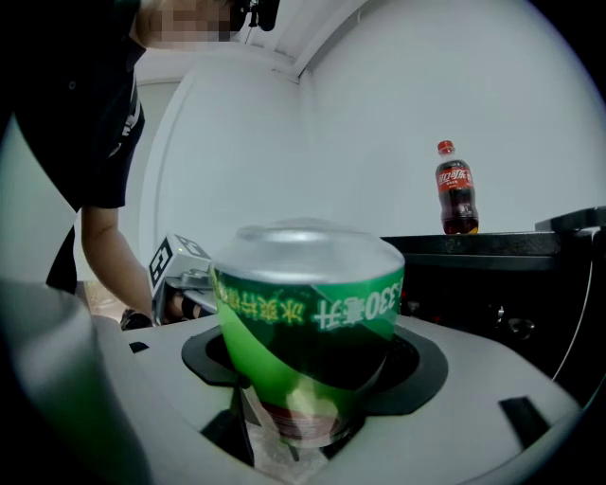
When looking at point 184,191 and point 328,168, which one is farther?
point 328,168

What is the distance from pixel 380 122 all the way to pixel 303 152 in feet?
1.86

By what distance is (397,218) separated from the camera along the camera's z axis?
1.738 feet

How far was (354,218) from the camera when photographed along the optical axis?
68.7 centimetres

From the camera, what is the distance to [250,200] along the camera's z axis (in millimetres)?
774

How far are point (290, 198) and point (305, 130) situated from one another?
1.829 ft

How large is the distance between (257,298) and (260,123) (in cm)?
113.8

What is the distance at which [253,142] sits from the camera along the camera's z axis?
30.53 inches

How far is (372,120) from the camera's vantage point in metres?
0.55

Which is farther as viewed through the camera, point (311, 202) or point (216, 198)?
point (311, 202)

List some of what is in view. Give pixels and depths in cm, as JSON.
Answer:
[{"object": "can", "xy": [308, 317], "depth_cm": 6.6}]

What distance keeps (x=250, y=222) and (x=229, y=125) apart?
650 mm

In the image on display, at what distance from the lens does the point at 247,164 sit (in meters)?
0.76

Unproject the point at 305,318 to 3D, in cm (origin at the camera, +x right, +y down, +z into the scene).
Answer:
(0.0, 3.9, 6.6)

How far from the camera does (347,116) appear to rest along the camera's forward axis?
651 millimetres

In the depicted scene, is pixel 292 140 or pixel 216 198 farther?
pixel 292 140

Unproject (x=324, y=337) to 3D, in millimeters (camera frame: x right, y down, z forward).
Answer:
(10, 52, 67)

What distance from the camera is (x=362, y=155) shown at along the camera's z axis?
623 millimetres
